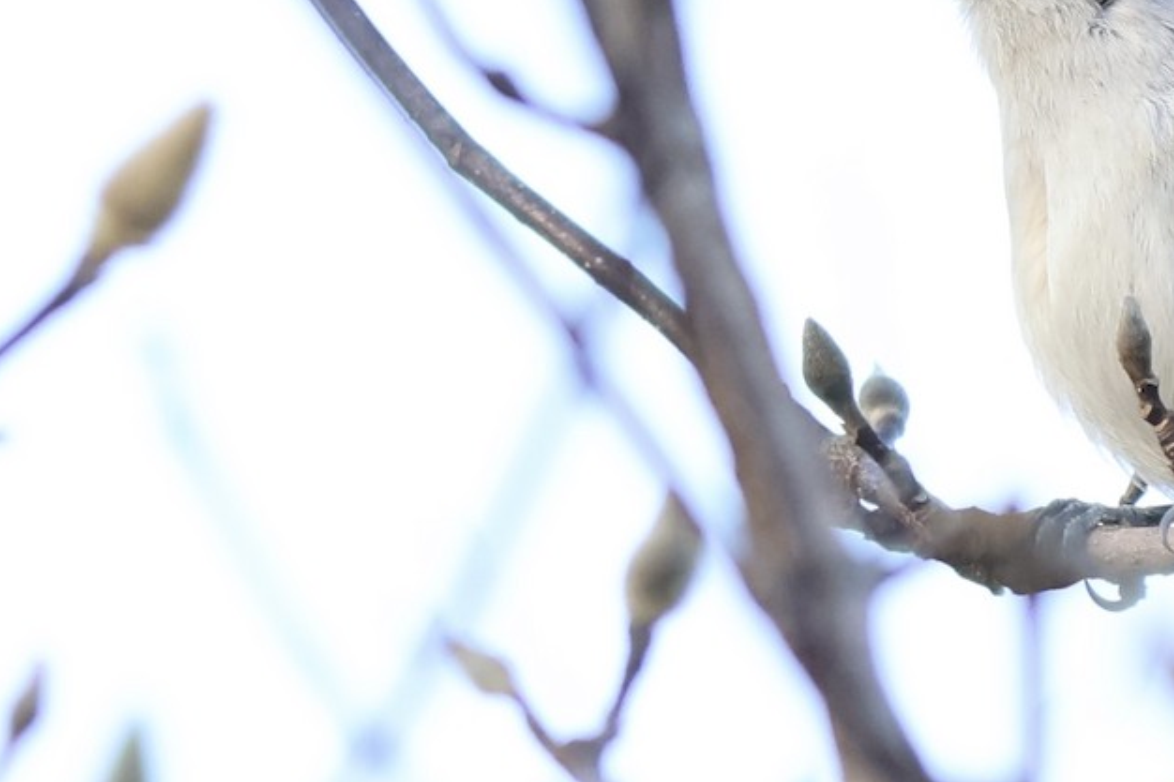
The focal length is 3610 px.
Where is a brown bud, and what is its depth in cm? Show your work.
Position in the image: (145, 190)
Endpoints: (79, 276), (209, 109)
Span in pixels = sqrt((209 - 79)^2 + (276 - 109)^2) = 212 px
Real span ≈ 2.4 cm
Depth = focal length * real span / span in pixels = 3610 * 2.4 / 212 = 40.9 cm
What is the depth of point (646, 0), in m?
0.347
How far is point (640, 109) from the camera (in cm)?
34.6
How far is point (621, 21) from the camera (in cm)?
34.6
